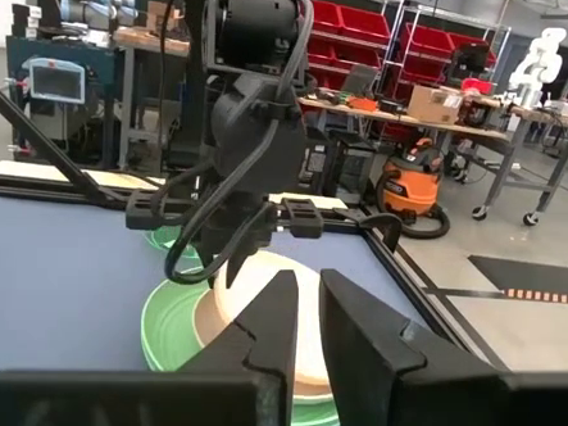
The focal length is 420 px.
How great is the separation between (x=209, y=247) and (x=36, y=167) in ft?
1.97

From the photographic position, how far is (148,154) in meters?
2.81

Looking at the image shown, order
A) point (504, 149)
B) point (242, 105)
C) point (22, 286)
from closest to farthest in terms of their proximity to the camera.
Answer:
point (242, 105) < point (22, 286) < point (504, 149)

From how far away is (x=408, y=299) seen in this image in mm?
658

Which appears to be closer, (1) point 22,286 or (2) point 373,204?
(1) point 22,286

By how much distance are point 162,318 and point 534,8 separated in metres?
6.28

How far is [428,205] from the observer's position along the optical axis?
332.6 centimetres

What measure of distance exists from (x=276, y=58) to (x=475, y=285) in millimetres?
2725

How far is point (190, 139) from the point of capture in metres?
0.70

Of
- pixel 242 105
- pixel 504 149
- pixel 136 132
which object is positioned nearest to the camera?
pixel 242 105

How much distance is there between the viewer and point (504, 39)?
5.06 metres

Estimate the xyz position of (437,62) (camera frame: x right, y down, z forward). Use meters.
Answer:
(1.735, -1.706, 4.778)

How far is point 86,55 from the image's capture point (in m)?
2.21

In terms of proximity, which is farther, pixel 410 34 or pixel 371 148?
pixel 410 34

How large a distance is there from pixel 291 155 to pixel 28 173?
0.65 m

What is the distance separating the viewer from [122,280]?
537mm

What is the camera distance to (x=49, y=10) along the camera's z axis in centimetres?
237.0

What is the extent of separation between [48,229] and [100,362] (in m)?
0.29

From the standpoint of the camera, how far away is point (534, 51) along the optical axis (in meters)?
3.38

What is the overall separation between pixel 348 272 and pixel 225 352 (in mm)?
642

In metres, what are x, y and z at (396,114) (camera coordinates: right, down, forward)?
(0.868, -0.759, 3.261)

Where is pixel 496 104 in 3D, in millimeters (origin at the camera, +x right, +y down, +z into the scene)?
(1767, -902, 3532)

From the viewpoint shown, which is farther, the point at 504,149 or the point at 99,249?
the point at 504,149
